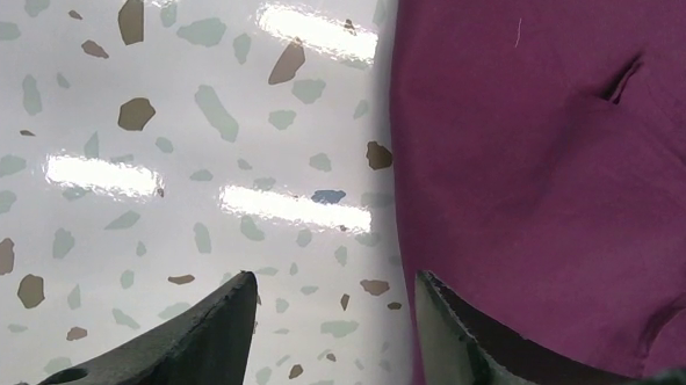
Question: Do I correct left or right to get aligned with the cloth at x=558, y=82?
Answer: Right

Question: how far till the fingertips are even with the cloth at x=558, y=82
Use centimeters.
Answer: ~15.2 centimetres

